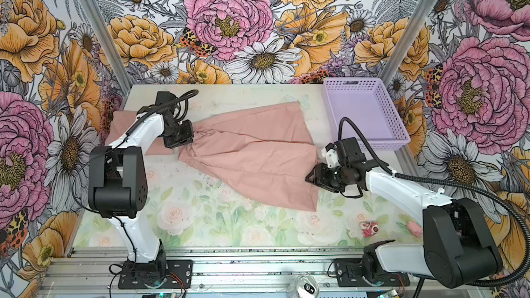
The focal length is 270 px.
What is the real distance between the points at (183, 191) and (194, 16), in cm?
64.2
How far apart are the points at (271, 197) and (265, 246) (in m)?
0.147
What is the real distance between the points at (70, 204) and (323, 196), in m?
0.839
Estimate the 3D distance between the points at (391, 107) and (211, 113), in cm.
73.4
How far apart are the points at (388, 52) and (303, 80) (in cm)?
37.3
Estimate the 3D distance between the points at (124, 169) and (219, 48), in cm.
72.9
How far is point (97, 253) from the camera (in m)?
0.816
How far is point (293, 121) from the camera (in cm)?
108.8
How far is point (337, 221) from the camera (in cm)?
85.3
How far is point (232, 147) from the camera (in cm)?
97.6
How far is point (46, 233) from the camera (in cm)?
75.8
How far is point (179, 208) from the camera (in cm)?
87.7
